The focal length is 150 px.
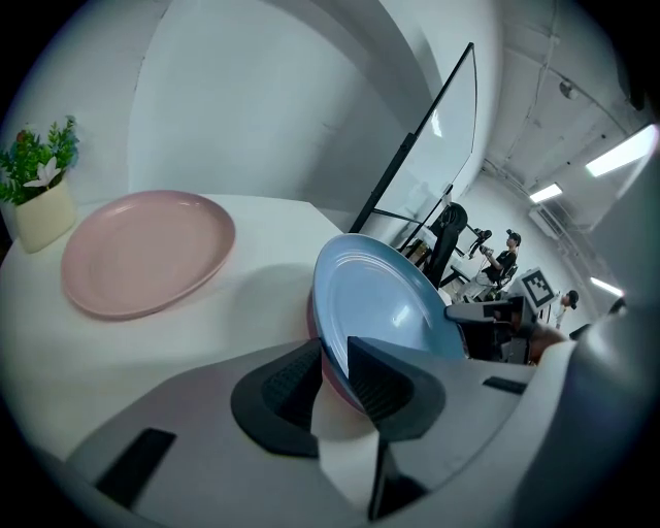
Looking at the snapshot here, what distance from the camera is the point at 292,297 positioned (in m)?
0.217

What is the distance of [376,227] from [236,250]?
152.6 centimetres

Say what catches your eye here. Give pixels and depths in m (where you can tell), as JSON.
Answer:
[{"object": "round pink plate", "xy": [143, 254]}, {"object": "round blue plate", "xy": [382, 300], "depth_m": 0.189}, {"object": "small potted plant", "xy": [36, 186]}]

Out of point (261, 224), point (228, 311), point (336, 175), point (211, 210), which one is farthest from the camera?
point (336, 175)

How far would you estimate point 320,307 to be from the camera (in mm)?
113

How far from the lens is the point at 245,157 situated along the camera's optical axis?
1.424ft

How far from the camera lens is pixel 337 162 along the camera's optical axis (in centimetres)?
69.7

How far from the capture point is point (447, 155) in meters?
0.717

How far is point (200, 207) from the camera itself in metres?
0.221

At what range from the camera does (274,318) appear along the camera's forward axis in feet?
0.591

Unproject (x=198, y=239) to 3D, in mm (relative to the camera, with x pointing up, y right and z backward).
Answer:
(36, -209, -197)

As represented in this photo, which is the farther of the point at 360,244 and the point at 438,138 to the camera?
the point at 438,138

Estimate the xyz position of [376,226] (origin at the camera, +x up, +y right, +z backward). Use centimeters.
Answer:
(38.0, 45.3, -155.8)

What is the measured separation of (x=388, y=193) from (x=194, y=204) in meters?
0.638

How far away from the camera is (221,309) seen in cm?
15.3

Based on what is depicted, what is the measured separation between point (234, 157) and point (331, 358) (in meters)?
0.616

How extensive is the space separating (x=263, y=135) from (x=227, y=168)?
0.546 ft

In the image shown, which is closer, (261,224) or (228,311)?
(228,311)
